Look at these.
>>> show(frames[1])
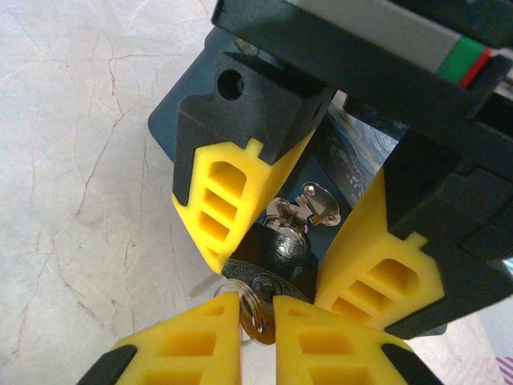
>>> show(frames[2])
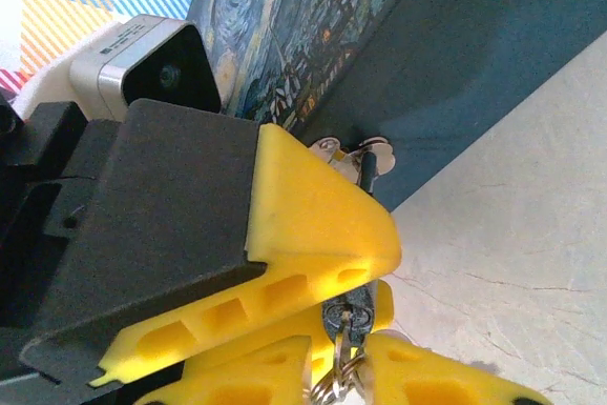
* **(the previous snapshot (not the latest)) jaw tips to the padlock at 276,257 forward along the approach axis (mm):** 10
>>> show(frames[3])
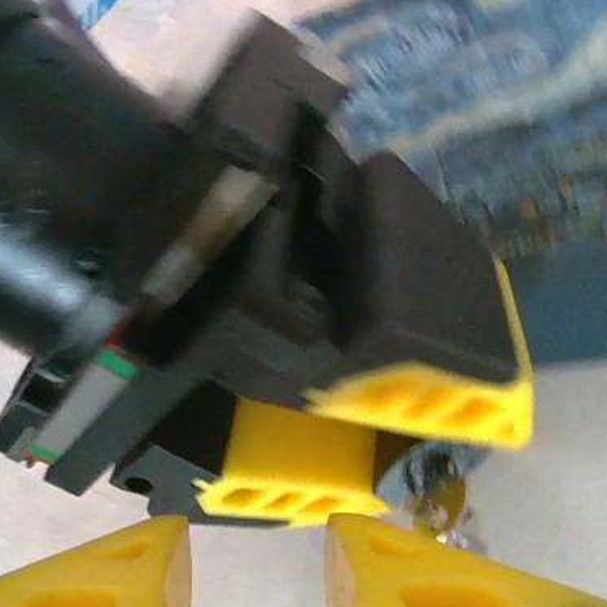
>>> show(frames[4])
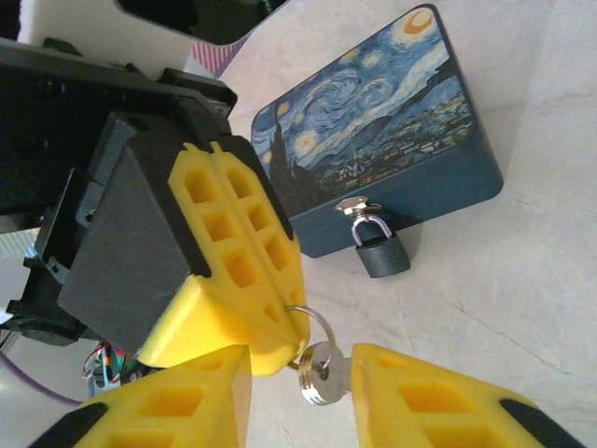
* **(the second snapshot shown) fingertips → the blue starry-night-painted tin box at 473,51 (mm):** 86
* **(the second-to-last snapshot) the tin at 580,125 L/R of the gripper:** right
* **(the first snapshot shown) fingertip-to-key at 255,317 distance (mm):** 3
